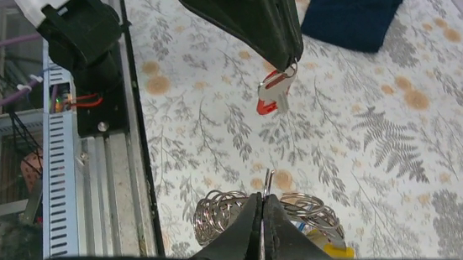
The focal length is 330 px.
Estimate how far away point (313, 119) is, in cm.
54.0
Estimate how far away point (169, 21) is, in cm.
60.9
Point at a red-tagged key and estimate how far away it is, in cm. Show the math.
Pixel: (270, 97)
Edge pixels: (259, 84), (288, 92)
Span in pixels = sqrt((288 - 259)^2 + (92 - 84)^2) = 30 px
Physical span ≈ 1.8 cm
Depth = focal length * physical span / span in pixels = 330 * 1.8 / 30 = 19.8 cm
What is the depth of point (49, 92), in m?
0.507
